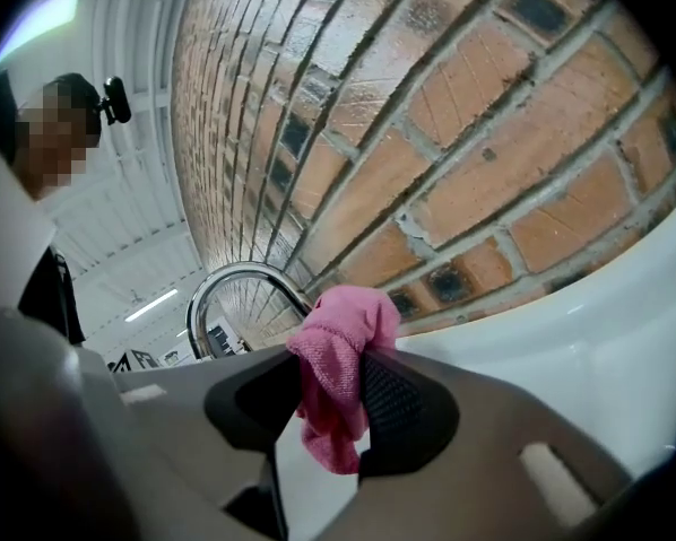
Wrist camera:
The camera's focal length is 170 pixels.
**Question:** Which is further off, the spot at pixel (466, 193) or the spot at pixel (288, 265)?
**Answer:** the spot at pixel (288, 265)

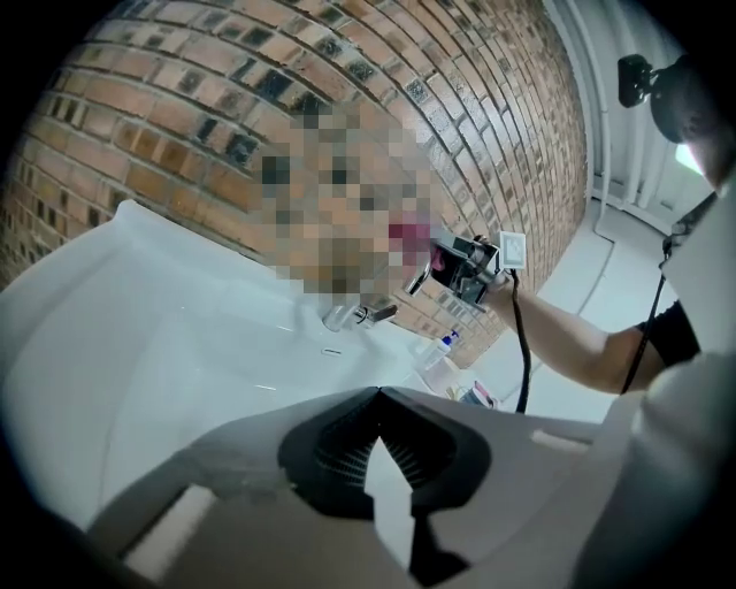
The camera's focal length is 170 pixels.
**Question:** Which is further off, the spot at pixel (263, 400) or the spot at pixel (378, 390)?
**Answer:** the spot at pixel (263, 400)

